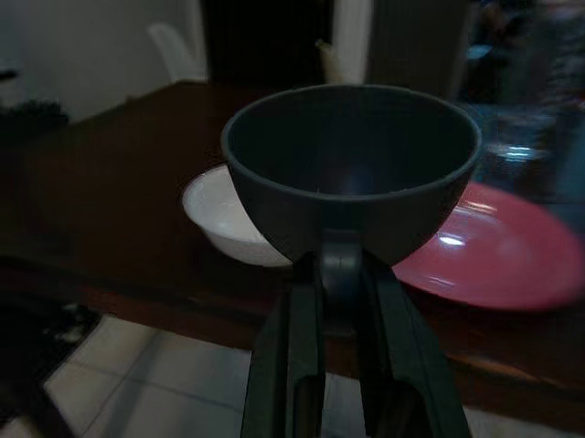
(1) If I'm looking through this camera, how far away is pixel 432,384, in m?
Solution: 0.064 m
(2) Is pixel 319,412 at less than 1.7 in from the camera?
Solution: no
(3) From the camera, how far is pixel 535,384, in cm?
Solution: 21.8 cm
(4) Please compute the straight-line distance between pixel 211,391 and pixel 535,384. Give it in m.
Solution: 0.849 m
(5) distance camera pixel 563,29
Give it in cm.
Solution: 40.1 cm
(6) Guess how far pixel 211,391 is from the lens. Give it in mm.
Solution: 915 mm
